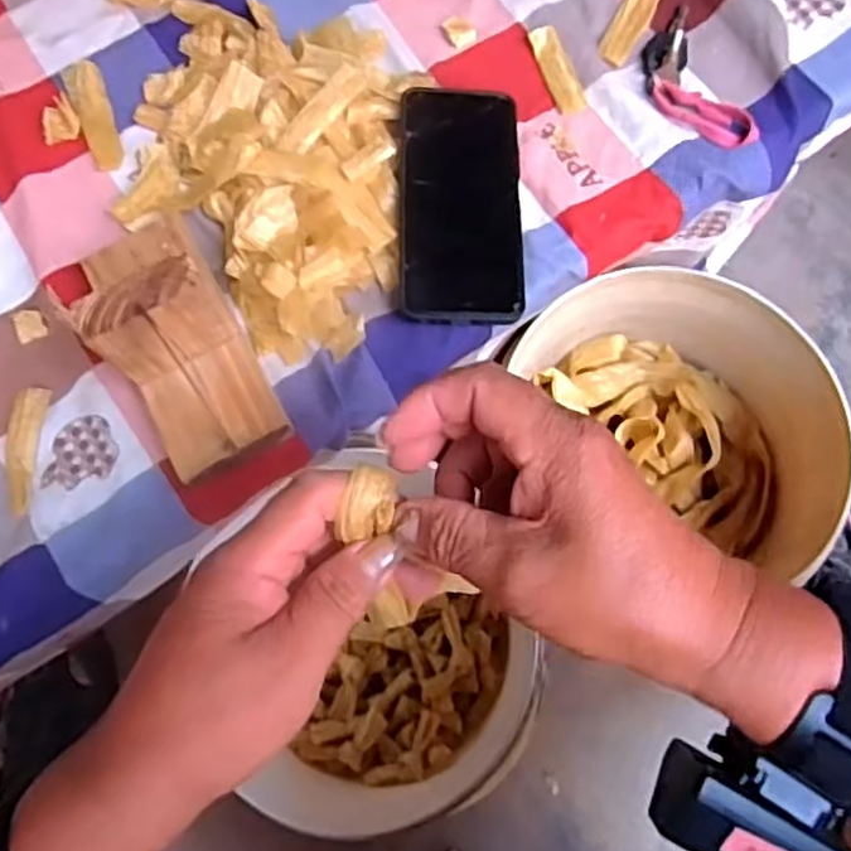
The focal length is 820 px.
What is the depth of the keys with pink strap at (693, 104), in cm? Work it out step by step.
Edges: (675, 8), (755, 141)
Real span: about 10.5 cm
Apparent span = sqrt((755 - 675)^2 + (141 - 8)^2) = 155 px
Depth = focal length * real span / apparent span = 820 * 10.5 / 155 = 55.5 cm
